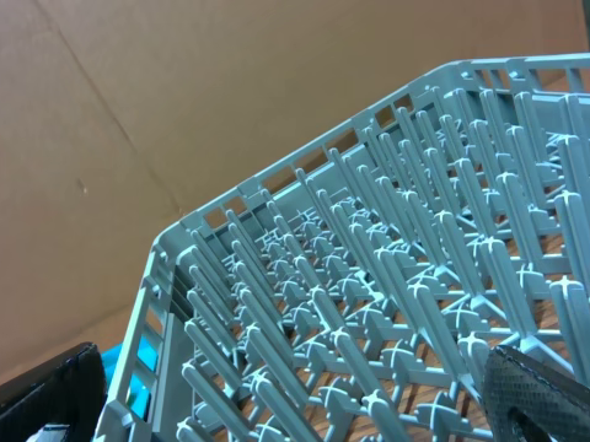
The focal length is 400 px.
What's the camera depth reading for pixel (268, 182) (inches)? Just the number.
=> 22.6
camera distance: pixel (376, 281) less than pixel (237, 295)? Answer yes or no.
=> yes
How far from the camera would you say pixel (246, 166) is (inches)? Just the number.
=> 23.7
